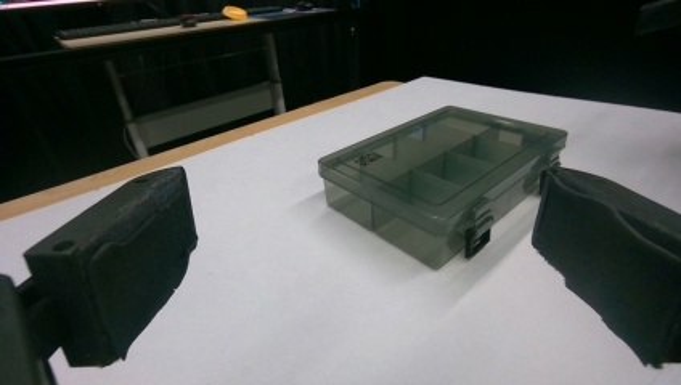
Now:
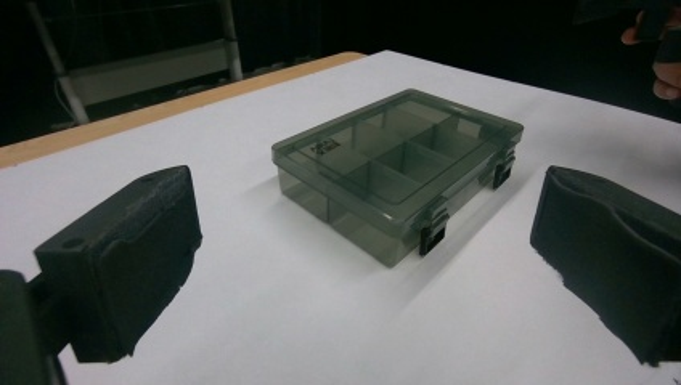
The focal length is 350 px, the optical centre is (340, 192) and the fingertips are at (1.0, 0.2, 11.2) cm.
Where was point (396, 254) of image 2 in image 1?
[442, 257]
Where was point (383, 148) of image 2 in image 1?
[424, 158]
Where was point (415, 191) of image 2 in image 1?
[457, 193]
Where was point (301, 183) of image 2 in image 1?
[347, 194]
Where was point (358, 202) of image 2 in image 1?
[403, 205]
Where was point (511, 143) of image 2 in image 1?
[555, 148]
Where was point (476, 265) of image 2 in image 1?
[524, 267]
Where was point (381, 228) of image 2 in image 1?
[425, 229]
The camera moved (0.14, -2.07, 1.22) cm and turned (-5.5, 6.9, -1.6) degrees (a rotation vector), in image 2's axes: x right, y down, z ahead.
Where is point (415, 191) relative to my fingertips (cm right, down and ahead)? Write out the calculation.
Same point in image 1: (457, 193)
Lens distortion: small
With the camera's turn undone = (457, 193) rotated by (5.5, -6.9, 1.6) degrees = (412, 162)
Disparity in y = 162 − 191 = -29 px
Pixels from centre = 162 − 192 = -30 px
Depth = (focal length × move down − pixels from centre × move ahead) ÷ disparity = (350 × (-2.07) − (-30) × 1.22) ÷ (-29) = (-724.5 − (-36.6)) ÷ (-29) = -687.9 ÷ (-29) = 23.7 cm
Right of the camera = (x − centre x) × depth ÷ focal length = (415 − 340) × 23.7 ÷ 350 = 5.1 cm
Down from the camera = (y − centre y) × depth ÷ focal length = (191 − 192) × 23.7 ÷ 350 = -0.1 cm
From the fingertips = (right, down, depth) − fingertips = (5.1, -0.1, 23.7) − (1.0, 0.2, 11.2) = (4.1, -0.3, 12.5) cm
Would the fingertips close on that exact spot? no
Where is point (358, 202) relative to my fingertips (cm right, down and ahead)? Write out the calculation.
Same point in image 1: (403, 205)
Lens distortion: small
With the camera's turn undone = (403, 205) rotated by (5.5, -6.9, 1.6) degrees = (360, 173)
Disparity in y = 173 − 202 = -29 px
Pixels from centre = 173 − 192 = -19 px
Depth = (focal length × move down − pixels from centre × move ahead) ÷ disparity = (350 × (-2.07) − (-19) × 1.22) ÷ (-29) = (-724.5 − (-23.18)) ÷ (-29) = -701.32 ÷ (-29) = 24.2 cm
Right of the camera = (x − centre x) × depth ÷ focal length = (358 − 340) × 24.2 ÷ 350 = 1.2 cm
Down from the camera = (y − centre y) × depth ÷ focal length = (202 − 192) × 24.2 ÷ 350 = 0.7 cm
From the fingertips = (right, down, depth) − fingertips = (1.2, 0.7, 24.2) − (1.0, 0.2, 11.2) = (0.2, 0.5, 13.0) cm
Would the fingertips close on that exact spot? no
